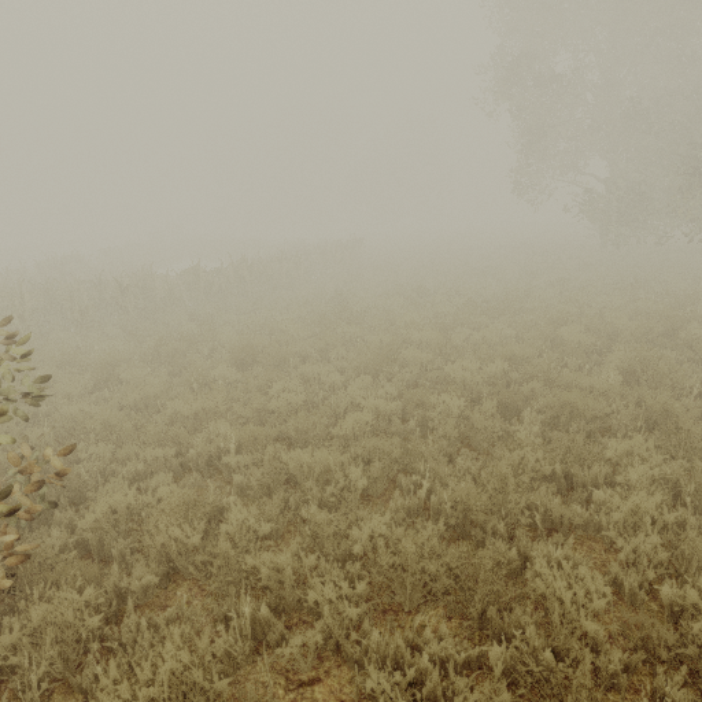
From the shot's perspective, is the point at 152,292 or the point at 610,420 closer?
the point at 610,420

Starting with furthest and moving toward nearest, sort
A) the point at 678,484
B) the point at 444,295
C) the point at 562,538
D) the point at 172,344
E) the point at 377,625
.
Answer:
the point at 444,295
the point at 172,344
the point at 678,484
the point at 562,538
the point at 377,625

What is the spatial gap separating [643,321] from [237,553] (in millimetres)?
9806

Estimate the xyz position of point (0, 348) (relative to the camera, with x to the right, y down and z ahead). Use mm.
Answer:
(-9406, -103, 12628)

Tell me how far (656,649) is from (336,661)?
2490mm

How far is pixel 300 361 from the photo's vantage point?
34.5 ft

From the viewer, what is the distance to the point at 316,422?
21.6 ft

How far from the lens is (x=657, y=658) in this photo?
330 centimetres

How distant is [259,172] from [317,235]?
14200 mm

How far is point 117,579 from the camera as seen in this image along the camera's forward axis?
14.0 feet

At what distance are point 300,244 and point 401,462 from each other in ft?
98.7

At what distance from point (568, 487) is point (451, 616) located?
2385mm

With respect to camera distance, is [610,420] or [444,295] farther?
[444,295]

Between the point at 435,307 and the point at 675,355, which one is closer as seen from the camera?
the point at 675,355

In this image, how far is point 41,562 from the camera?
4498 millimetres

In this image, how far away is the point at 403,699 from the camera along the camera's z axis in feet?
10.2

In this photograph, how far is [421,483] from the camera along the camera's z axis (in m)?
5.38

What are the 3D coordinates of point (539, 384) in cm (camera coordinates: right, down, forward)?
(316, 55, 716)

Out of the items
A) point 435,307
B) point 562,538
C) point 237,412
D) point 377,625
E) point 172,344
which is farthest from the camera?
point 435,307
